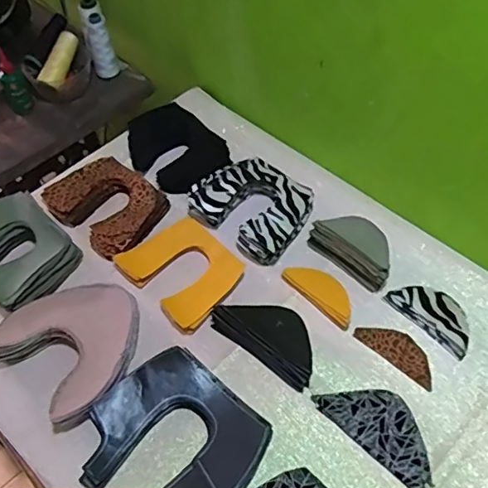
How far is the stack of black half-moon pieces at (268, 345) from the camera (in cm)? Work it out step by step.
Endpoints: (213, 310), (309, 382)
Actual span ~ 15.0 cm
Span in pixels = sqrt((309 - 213)**2 + (382 - 310)**2) = 120 px
Focal length ~ 530 px
Depth = focal length * actual span / span in pixels = 530 * 15.0 / 120 = 66.2 cm
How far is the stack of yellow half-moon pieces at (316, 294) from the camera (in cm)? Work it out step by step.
Endpoints: (284, 268), (349, 323)
Actual span ~ 11.2 cm
Span in pixels = sqrt((349 - 284)**2 + (323 - 268)**2) = 85 px
Depth = focal length * actual span / span in pixels = 530 * 11.2 / 85 = 69.8 cm
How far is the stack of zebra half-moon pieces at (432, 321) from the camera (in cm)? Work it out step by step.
Endpoints: (388, 291), (466, 353)
Actual span ~ 12.6 cm
Span in pixels = sqrt((466 - 388)**2 + (353 - 291)**2) = 100 px
Depth = focal length * actual span / span in pixels = 530 * 12.6 / 100 = 66.8 cm
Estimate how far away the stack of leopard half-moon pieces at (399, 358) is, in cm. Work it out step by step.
Endpoints: (355, 328), (432, 384)
Actual span ~ 11.8 cm
Span in pixels = sqrt((432 - 355)**2 + (384 - 328)**2) = 95 px
Depth = focal length * actual span / span in pixels = 530 * 11.8 / 95 = 65.8 cm
